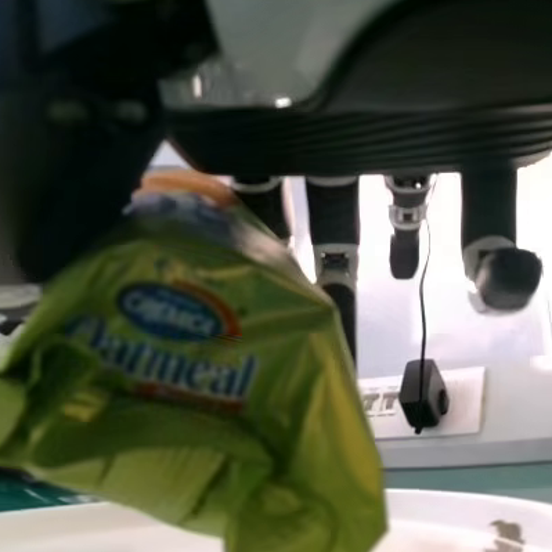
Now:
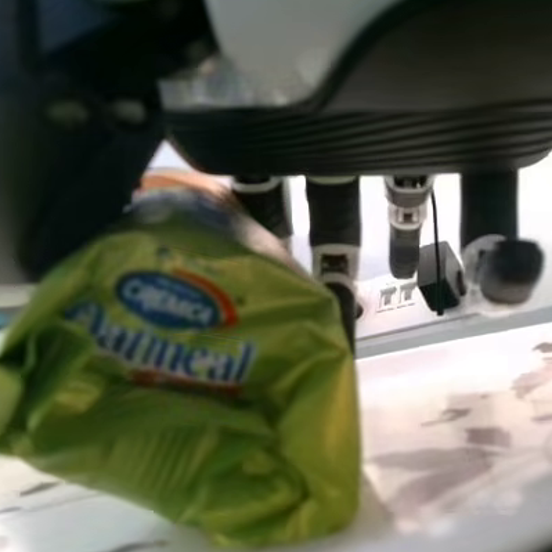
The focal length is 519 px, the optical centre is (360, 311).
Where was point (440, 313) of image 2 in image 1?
[418, 431]
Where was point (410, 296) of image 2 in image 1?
[391, 406]
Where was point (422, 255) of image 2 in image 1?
[407, 370]
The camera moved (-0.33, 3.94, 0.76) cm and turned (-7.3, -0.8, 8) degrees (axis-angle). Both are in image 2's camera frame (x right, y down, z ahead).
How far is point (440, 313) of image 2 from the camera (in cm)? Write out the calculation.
In image 1: (418, 431)
Lens distortion: small
With the camera's turn undone = (418, 431) rotated by (7.3, 0.8, -8) degrees = (435, 354)
Disparity in y = 354 - 313 = 41 px
Pixels from centre = 354 - 311 = 43 px
Depth = (focal length * move down - pixels from centre * move ahead) / disparity = (519 * 3.94 - 43 * 0.76) / 41 = (2044.86 - 32.68) / 41 = 2012.18 / 41 = 49.1 cm
